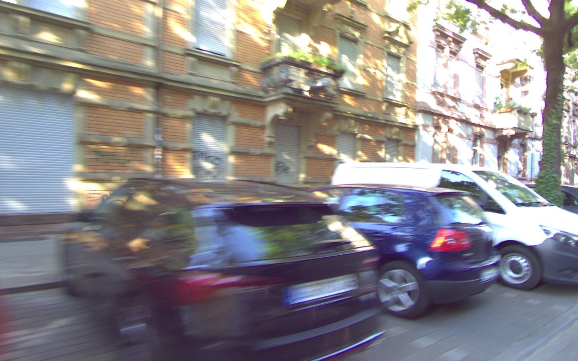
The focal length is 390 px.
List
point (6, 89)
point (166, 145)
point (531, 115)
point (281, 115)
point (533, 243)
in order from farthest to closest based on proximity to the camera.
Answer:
point (531, 115) → point (281, 115) → point (166, 145) → point (6, 89) → point (533, 243)

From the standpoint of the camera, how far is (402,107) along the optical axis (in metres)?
16.5

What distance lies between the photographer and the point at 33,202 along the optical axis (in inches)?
331

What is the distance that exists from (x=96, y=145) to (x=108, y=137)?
32cm

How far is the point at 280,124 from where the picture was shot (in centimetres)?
1268

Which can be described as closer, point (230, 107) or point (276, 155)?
point (230, 107)

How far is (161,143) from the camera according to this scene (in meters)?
9.92

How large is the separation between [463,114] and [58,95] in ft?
58.2

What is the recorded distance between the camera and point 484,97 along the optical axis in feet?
71.3

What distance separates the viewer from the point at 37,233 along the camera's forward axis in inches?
330

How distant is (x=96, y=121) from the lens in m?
8.95

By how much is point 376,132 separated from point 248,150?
6264 mm

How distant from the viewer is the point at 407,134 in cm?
1680

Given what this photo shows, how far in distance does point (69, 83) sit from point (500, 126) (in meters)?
21.8

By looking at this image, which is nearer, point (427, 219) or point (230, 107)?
point (427, 219)

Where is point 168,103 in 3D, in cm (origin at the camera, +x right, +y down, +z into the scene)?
(-308, -191, 1015)

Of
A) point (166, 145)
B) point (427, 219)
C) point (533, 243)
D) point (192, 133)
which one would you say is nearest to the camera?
point (427, 219)

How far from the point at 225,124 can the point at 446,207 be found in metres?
8.11

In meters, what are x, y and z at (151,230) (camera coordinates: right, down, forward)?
(-1.01, 0.36, 2.89)

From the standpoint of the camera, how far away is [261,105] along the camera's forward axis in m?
12.0

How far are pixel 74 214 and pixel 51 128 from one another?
213 inches

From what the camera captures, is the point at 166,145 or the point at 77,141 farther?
the point at 166,145

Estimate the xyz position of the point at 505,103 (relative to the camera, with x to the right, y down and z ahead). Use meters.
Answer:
(12.34, -4.26, 21.93)
